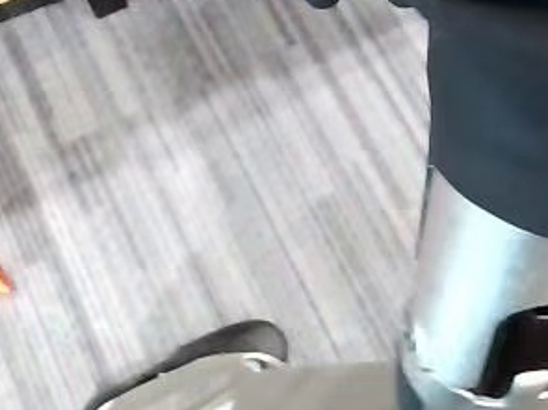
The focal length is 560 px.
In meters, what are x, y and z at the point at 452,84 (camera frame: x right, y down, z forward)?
(0.019, -0.013, 0.057)

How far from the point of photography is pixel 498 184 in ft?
0.190

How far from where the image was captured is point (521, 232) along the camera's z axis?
5.7 cm

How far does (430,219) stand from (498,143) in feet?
0.047

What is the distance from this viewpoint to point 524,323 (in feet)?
0.207

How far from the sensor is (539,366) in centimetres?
6.7

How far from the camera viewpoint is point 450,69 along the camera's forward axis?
0.185 feet

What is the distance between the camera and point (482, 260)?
0.061m

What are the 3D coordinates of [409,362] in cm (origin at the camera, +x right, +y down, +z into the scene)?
(1.9, 2.1, 7.7)

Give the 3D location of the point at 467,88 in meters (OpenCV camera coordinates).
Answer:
(0.020, -0.012, 0.055)

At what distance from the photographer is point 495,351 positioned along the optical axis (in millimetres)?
67

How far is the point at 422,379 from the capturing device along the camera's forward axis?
76 millimetres

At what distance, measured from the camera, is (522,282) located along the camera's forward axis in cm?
6.0
